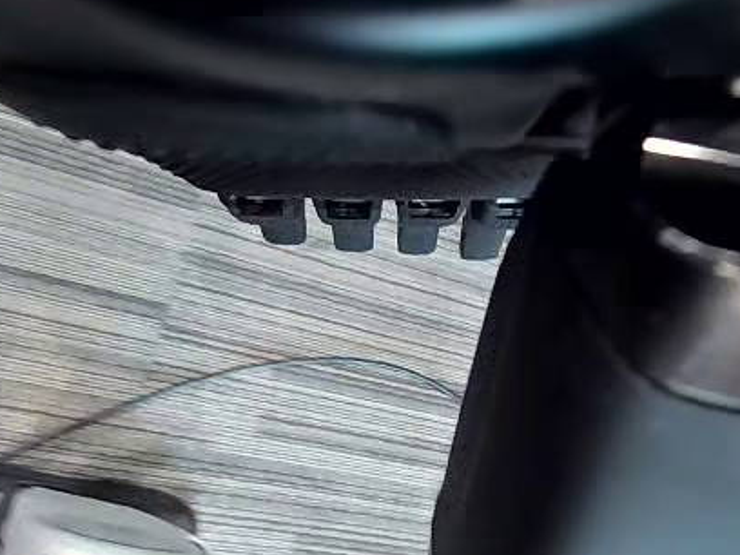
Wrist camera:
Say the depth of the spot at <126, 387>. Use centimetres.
About 56.7 centimetres
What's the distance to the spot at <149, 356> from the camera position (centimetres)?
About 57.0 centimetres
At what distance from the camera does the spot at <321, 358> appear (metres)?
About 0.609 metres
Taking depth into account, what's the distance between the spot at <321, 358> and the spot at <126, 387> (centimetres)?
About 20.1 centimetres
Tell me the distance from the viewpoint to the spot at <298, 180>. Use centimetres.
About 7.8 centimetres
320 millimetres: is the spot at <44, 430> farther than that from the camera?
Yes
